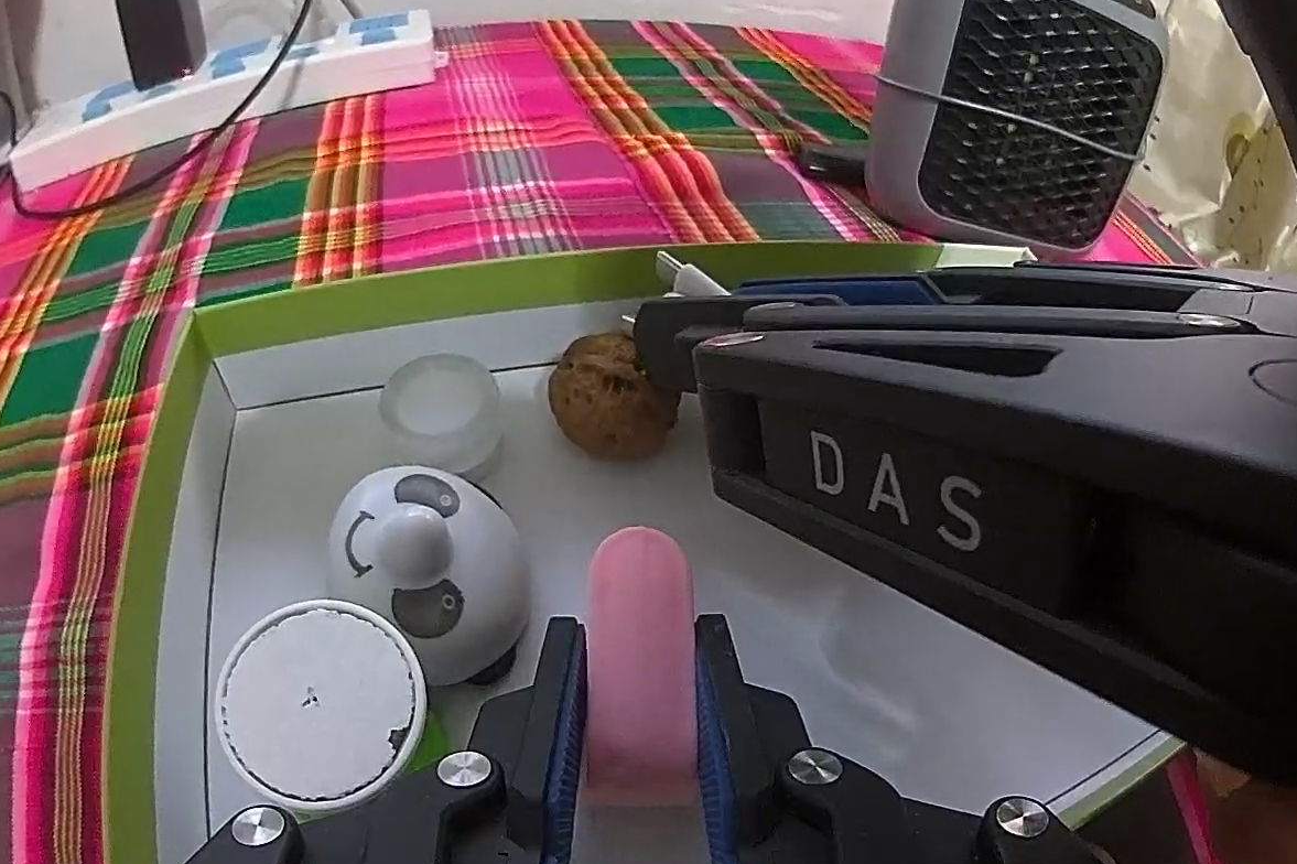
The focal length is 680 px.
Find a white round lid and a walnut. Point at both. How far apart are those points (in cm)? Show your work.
White round lid: at (319, 706), depth ≈ 8.6 cm
Walnut: at (613, 413), depth ≈ 14.6 cm
Offset across the image ≈ 6.1 cm
Depth offset = 14.6 - 8.6 = 6.0 cm
Total distance = sqrt(offset across the image^2 + depth offset^2) = sqrt(6.1^2 + 6.0^2) = 8.6 cm
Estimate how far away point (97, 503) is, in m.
0.14
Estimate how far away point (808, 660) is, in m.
0.13
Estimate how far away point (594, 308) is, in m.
0.16
